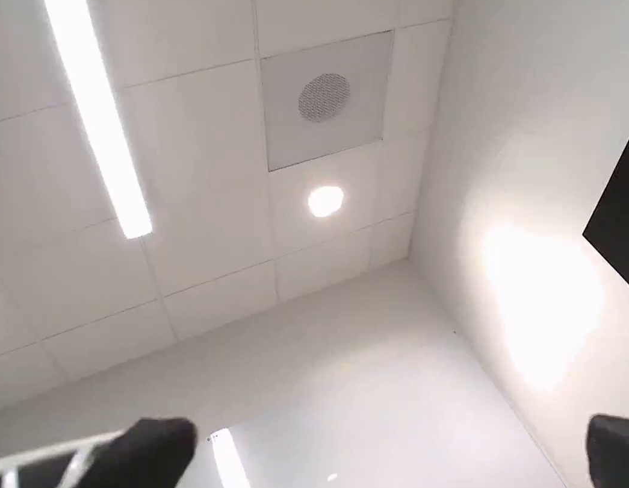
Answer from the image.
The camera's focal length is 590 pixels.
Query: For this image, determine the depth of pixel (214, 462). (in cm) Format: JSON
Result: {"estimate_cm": 293.6}
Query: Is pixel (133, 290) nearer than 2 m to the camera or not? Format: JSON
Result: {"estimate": false}
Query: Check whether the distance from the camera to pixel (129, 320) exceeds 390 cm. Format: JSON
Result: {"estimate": false}
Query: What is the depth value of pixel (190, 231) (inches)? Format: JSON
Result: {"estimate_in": 110.5}
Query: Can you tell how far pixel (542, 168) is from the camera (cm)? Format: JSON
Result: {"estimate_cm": 225.0}
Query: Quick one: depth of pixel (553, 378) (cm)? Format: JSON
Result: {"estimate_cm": 260.5}
